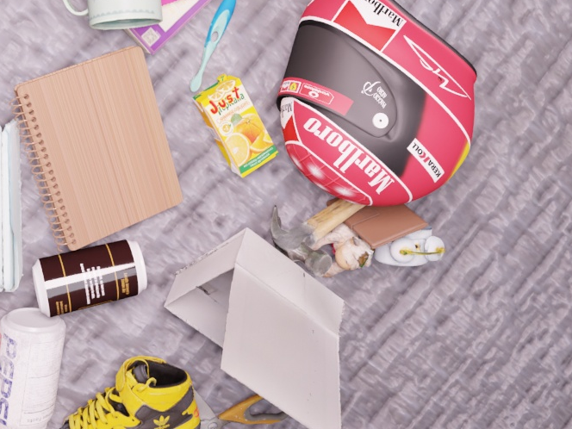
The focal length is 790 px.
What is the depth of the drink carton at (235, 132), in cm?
101.8
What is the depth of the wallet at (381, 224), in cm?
106.7
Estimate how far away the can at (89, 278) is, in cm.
96.8
